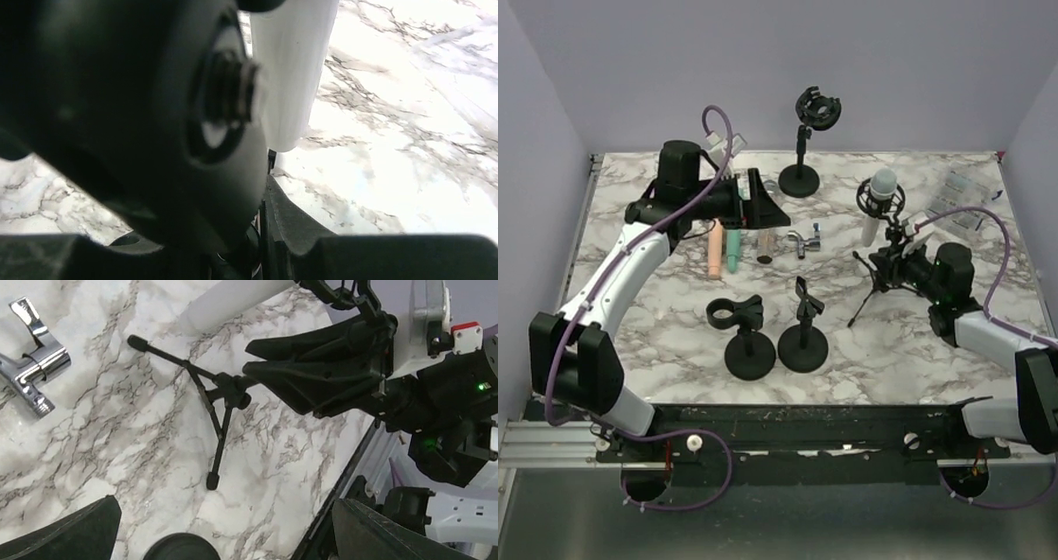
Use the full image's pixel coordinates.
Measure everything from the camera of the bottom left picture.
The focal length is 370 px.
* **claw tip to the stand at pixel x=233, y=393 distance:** 0.290m
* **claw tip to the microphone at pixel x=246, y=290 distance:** 0.215m
